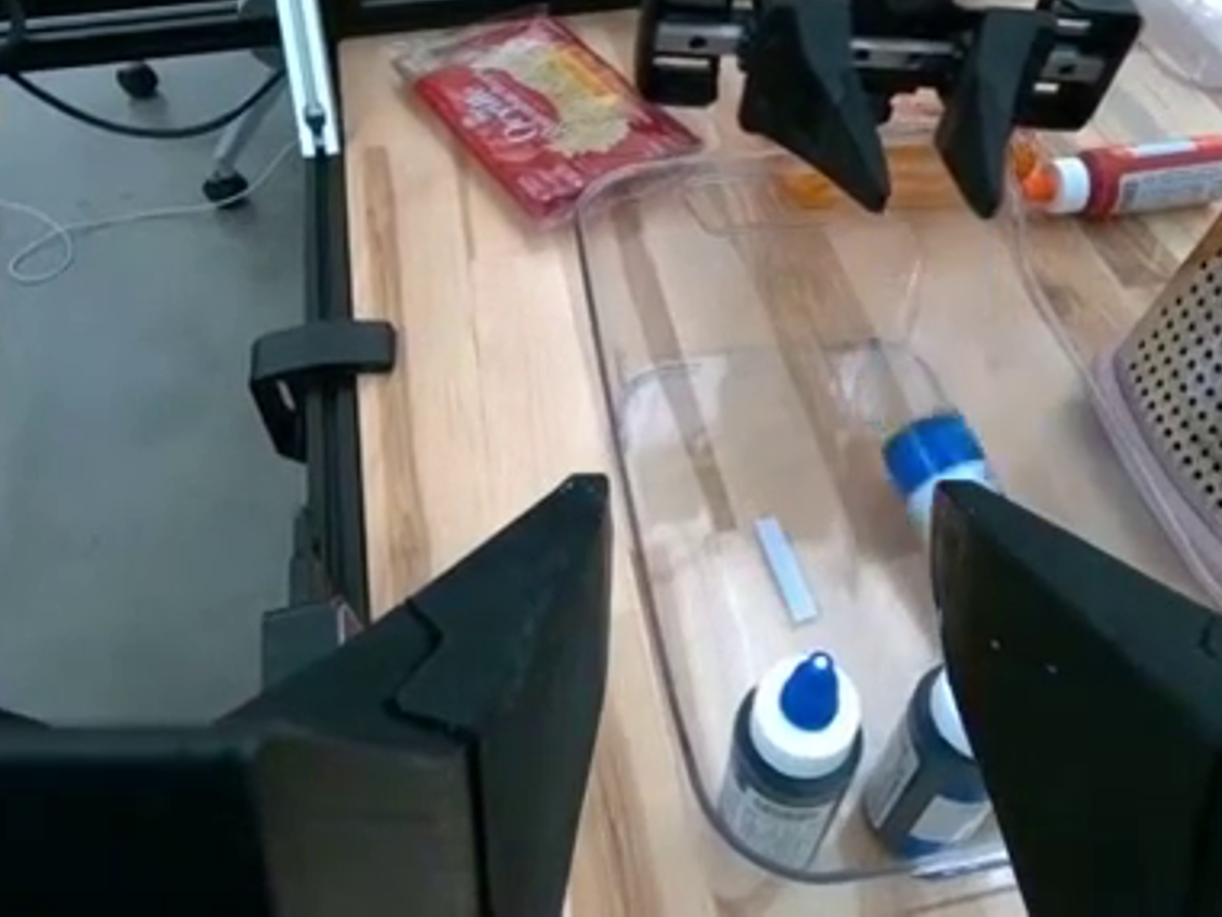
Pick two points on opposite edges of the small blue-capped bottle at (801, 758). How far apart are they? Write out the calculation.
True span: about 3.2 cm
Endpoints: (733, 735), (852, 775)
Span in the image = sqrt((852 - 733)^2 + (775 - 735)^2) = 126 px
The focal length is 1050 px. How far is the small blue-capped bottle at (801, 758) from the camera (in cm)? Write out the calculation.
Depth = focal length * true span / span in the image = 1050 * 3.2 / 126 = 26.7 cm
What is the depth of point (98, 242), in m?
1.753
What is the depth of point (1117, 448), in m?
0.428
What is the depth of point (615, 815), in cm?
33.8
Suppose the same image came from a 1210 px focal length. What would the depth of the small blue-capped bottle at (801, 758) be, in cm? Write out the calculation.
Depth = focal length * true span / span in the image = 1210 * 3.2 / 126 = 30.7 cm
